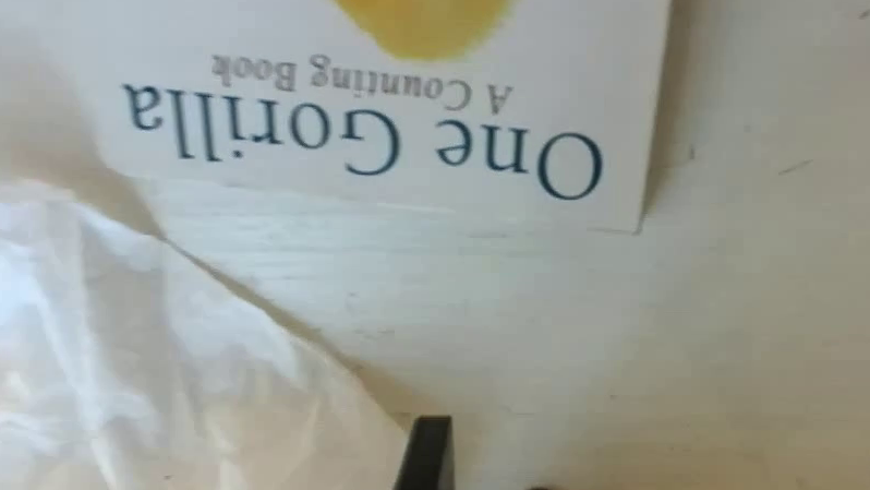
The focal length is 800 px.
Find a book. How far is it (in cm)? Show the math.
Pixel: (393, 73)
Opposite edges: (72, 31), (658, 87)
Span in the image = √((658 - 72)² + (87 - 31)²) = 589 px
True span ≈ 16.6 cm
Depth = focal length × true span / span in the image = 800 × 16.6 / 589 = 22.5 cm
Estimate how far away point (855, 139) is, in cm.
22.1
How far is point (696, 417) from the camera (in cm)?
26.5
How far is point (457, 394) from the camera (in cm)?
27.1
